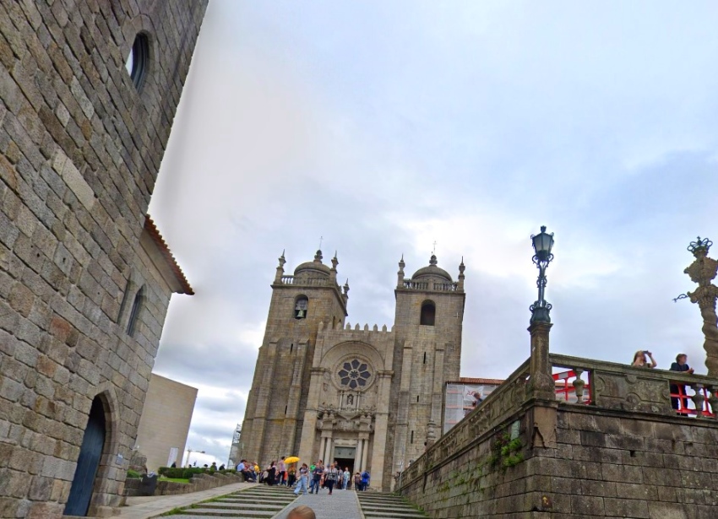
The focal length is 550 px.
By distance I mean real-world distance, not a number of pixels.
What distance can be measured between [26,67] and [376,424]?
107ft

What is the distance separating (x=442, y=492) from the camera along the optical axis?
13.1m

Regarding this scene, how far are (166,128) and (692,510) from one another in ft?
31.9

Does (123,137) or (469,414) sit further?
(469,414)

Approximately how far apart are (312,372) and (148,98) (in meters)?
30.8

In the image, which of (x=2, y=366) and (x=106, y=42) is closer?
(x=2, y=366)

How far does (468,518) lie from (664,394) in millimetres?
4122

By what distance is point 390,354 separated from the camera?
37438mm

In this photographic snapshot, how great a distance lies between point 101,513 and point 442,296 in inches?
1245

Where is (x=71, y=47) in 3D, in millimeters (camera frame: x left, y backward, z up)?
(3124, -6000, 2303)

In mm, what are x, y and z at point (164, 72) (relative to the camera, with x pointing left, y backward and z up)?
(2996, -8500, 2873)

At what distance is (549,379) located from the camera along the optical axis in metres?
8.19

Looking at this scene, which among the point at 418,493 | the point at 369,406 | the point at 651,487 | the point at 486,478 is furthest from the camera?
the point at 369,406

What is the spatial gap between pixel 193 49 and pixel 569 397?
870 centimetres

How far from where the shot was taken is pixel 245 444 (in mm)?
36219

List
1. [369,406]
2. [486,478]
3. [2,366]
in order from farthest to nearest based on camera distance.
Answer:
[369,406], [486,478], [2,366]

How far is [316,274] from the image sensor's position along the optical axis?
4294cm

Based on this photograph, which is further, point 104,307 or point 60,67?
point 104,307

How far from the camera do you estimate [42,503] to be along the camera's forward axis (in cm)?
625

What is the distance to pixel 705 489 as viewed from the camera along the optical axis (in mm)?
8055

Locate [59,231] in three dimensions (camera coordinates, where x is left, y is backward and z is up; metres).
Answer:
(3.29, -6.07, 0.31)

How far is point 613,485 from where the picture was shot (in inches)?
310

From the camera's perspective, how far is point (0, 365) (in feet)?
17.3
